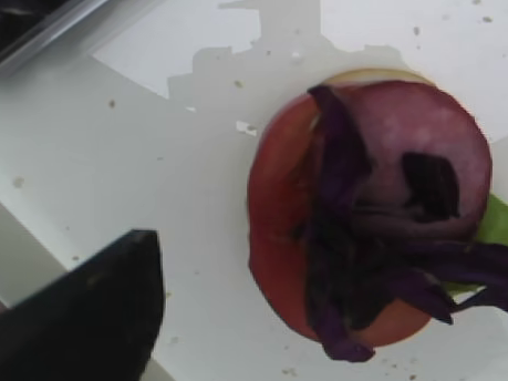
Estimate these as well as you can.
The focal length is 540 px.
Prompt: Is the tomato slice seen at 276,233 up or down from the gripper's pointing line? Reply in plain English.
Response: In the tool frame, pointing straight at the tomato slice seen at 276,233 requires the gripper to move down.

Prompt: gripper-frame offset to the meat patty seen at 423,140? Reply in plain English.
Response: Looks like 1.0 in right, 0.5 in up and 1.8 in forward.

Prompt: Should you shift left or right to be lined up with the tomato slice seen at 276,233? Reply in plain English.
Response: That's left.

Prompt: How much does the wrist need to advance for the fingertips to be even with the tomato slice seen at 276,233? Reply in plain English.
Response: Still 2.0 in.

